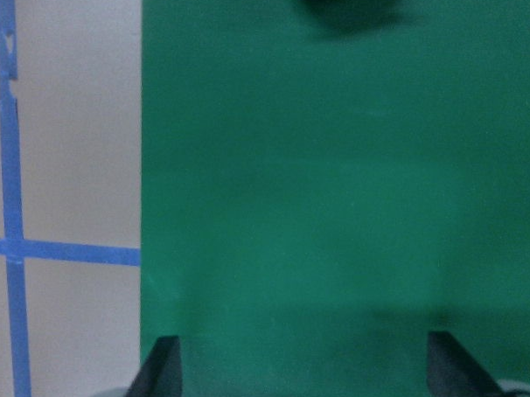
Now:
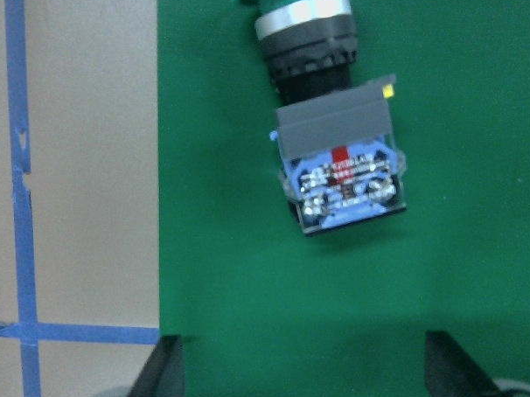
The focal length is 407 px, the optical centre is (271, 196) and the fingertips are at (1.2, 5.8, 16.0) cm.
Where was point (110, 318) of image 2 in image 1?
[98, 238]
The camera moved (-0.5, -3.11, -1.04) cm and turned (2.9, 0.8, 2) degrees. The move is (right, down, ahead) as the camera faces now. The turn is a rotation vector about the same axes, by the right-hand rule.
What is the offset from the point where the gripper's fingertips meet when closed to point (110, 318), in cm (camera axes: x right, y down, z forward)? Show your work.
In image 1: (98, 238)
Lens distortion: small
Corrected for the turn = (98, 238) rotated by (-2.9, -0.8, -2) degrees = (92, 265)
Shift in y = 265 − 318 = -53 px
Pixels from centre = 265 − 196 = 69 px
Depth = (focal length × move down − pixels from centre × move ahead) ÷ shift = (407 × (-3.11) − 69 × (-1.04)) ÷ (-53) = (-1265.77 − (-71.76)) ÷ (-53) = -1194.01 ÷ (-53) = 22.5 cm
Right of the camera = (x − centre x) × depth ÷ focal length = (110 − 271) × 22.5 ÷ 407 = -8.9 cm
Down from the camera = (y − centre y) × depth ÷ focal length = (318 − 196) × 22.5 ÷ 407 = 6.7 cm
From the fingertips = (right, down, depth) − fingertips = (-8.9, 6.7, 22.5) − (1.2, 5.8, 16.0) = (-10.1, 0.9, 6.5) cm
Between the fingers? no
